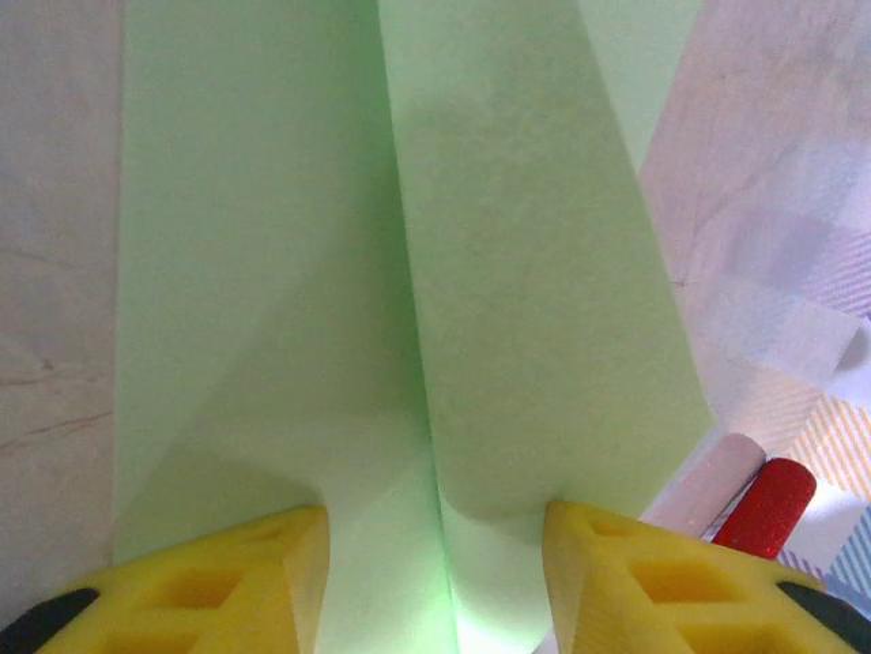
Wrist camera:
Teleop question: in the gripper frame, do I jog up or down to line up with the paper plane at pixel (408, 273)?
The gripper should go up.
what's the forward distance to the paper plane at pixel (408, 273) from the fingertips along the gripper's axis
About 1 centimeter, forward only.
